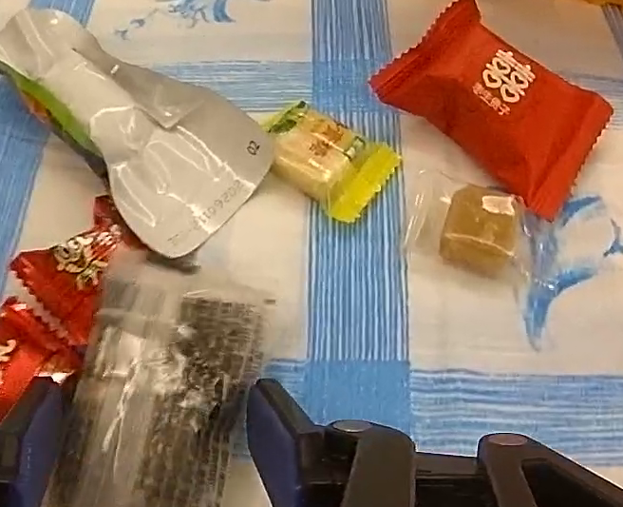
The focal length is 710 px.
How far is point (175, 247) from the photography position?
7.77 inches

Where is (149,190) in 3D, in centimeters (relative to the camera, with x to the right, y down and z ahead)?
(-4.6, -1.8, 19.8)

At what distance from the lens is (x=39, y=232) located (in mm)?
210

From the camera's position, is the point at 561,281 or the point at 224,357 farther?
the point at 561,281

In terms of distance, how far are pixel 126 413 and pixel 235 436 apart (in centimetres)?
2.7

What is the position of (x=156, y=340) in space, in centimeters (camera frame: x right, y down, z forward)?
(-3.7, 2.1, 16.8)

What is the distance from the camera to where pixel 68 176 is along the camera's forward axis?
0.220 metres

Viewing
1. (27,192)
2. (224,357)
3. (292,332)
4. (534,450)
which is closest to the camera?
(534,450)

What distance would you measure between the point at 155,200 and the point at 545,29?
0.165 metres

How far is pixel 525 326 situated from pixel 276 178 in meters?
0.088

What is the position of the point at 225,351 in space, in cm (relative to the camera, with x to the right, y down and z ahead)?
(-2.0, 2.4, 17.0)

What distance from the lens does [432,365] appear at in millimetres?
188

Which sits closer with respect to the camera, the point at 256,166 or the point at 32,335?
the point at 32,335

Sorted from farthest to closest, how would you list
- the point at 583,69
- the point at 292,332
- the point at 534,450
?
the point at 583,69
the point at 292,332
the point at 534,450

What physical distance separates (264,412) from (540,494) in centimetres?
5.2

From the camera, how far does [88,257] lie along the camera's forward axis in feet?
0.609

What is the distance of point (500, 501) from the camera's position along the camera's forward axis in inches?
3.11

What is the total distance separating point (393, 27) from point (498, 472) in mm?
202

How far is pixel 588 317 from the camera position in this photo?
7.69 inches

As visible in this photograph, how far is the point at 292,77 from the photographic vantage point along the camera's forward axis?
0.793 feet

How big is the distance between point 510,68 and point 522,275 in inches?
2.42

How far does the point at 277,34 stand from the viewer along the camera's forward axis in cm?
25.4

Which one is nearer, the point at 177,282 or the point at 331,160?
the point at 177,282
